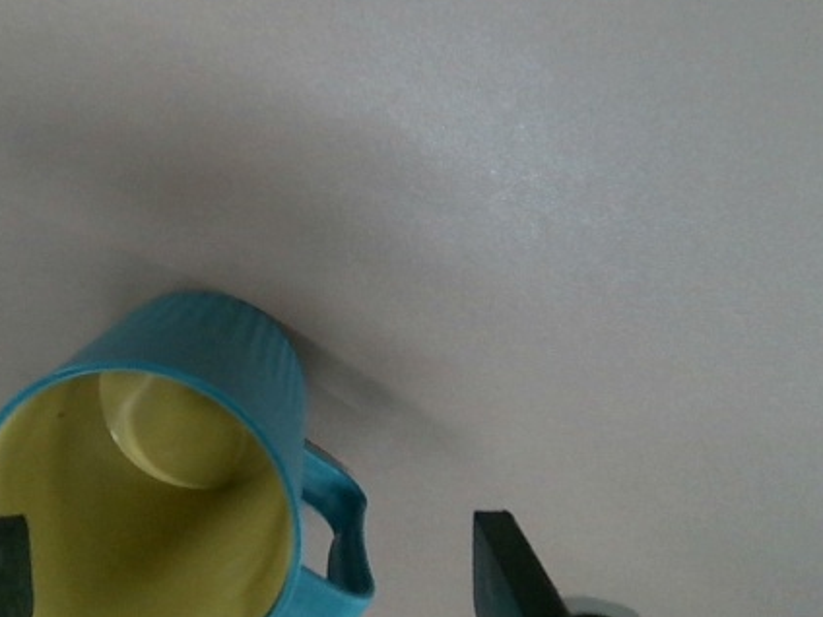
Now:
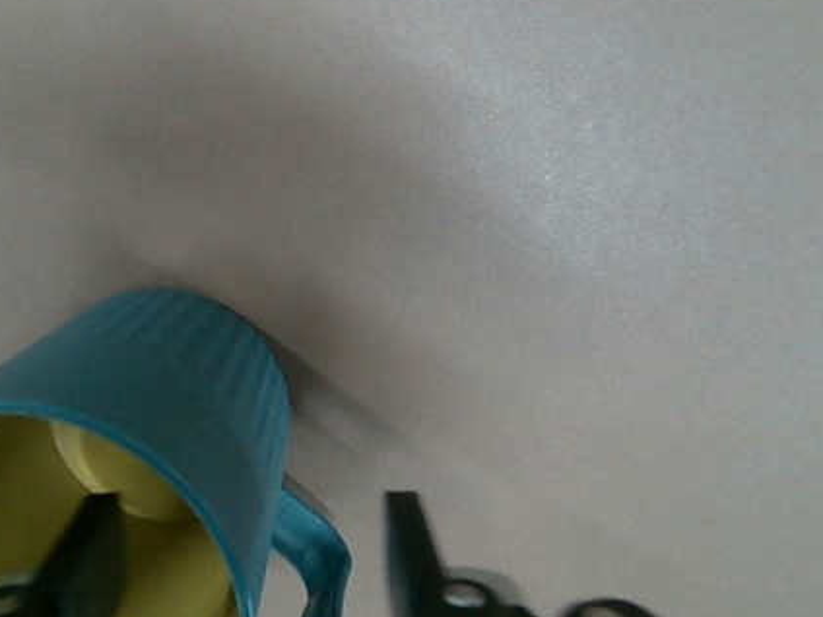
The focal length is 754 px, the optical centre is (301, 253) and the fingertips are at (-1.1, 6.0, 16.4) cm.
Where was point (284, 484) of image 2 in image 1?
[305, 446]
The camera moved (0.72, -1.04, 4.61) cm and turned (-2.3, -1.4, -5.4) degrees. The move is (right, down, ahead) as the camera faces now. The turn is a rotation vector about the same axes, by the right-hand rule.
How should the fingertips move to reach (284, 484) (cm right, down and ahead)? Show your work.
In image 1: (305, 446)
Lens distortion: small
Without the rotation = (305, 446) rotated by (2.3, 1.4, 5.4) degrees = (307, 415)
Disparity in y = 415 - 484 = -69 px
Pixels from centre = 415 - 253 = 162 px
Depth = (focal length * move down - pixels from centre * move ahead) / disparity = (754 * (-1.04) - 162 * 4.61) / (-69) = (-784.16 - 746.82) / (-69) = -1530.98 / (-69) = 22.2 cm
Right of the camera = (x - centre x) * depth / focal length = (284 - 301) * 22.2 / 754 = -0.5 cm
Down from the camera = (y - centre y) * depth / focal length = (484 - 253) * 22.2 / 754 = 6.8 cm
Offset = (right, down, depth) - fingertips = (-0.5, 6.8, 22.2) - (-1.1, 6.0, 16.4) = (0.6, 0.8, 5.8) cm
Between the fingers? no
